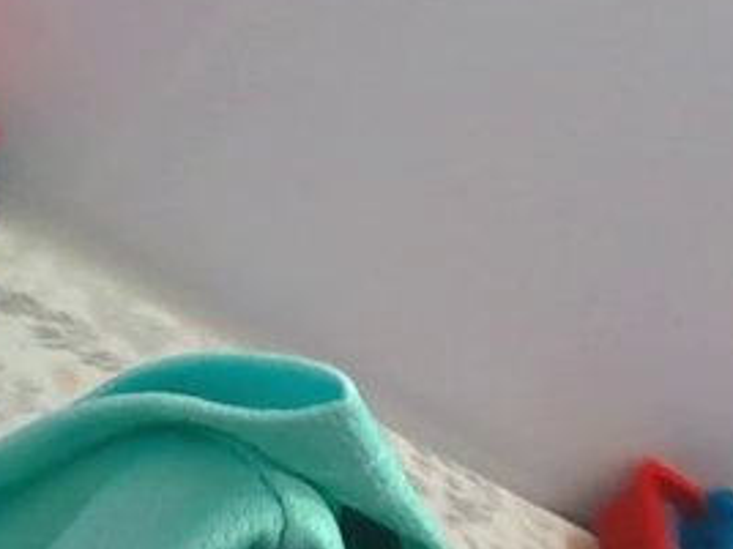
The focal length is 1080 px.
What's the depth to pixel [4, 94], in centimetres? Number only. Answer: 69.0
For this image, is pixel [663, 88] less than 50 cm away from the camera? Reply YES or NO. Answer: NO
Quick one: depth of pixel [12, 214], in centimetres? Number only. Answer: 73.1
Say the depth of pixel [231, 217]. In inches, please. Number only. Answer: 29.8
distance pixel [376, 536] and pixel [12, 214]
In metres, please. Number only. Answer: 0.668
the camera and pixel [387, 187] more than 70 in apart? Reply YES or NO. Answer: NO
